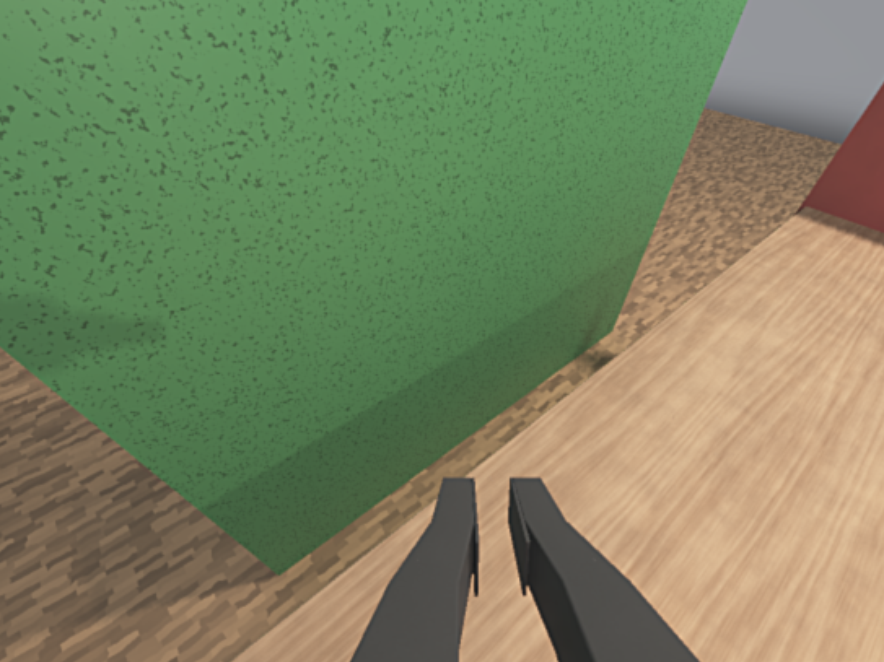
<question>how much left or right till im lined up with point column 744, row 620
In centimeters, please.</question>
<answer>It comes to 24.2 cm to the right.</answer>
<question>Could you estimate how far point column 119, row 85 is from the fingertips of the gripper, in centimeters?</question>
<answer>I estimate 44.4 cm.</answer>
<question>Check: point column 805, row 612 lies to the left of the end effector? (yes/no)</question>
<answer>No</answer>
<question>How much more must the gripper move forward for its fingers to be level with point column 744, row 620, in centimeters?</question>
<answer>Roughly 16.5 cm ahead of the tips.</answer>
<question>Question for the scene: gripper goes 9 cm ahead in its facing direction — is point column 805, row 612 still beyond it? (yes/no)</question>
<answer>Yes</answer>
